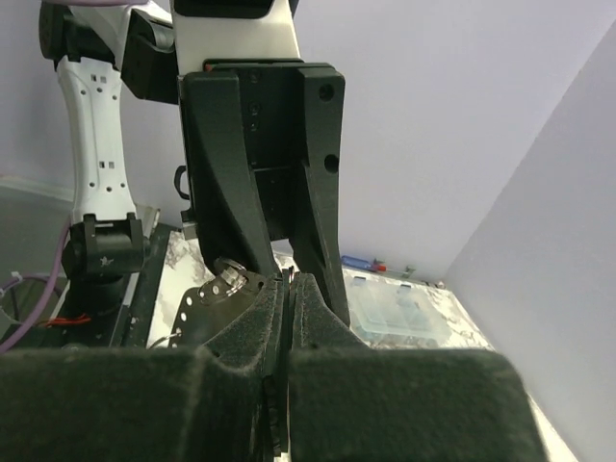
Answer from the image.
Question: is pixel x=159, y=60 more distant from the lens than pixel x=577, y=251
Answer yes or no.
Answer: no

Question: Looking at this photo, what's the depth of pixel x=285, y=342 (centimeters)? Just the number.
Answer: 8.3

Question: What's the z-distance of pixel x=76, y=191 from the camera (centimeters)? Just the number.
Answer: 43.6

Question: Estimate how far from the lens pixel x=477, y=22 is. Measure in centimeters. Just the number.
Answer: 69.7

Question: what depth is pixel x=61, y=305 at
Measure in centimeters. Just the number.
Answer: 49.8

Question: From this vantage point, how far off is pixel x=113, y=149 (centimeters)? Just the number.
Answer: 45.5

